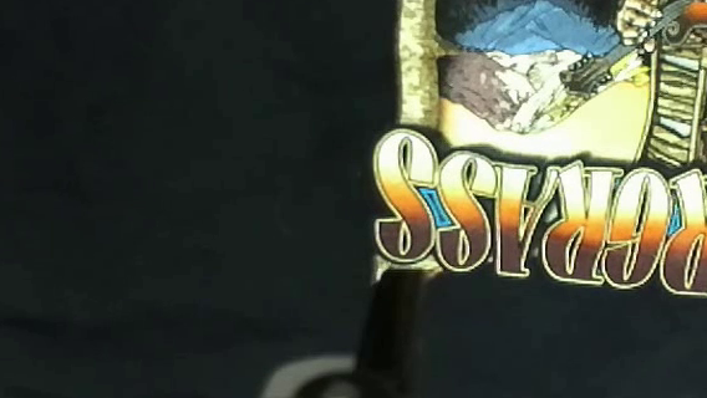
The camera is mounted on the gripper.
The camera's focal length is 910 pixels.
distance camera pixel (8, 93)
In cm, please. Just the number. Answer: 29.7
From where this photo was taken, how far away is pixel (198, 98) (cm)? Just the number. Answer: 29.9
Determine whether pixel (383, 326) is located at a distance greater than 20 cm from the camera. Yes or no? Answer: no
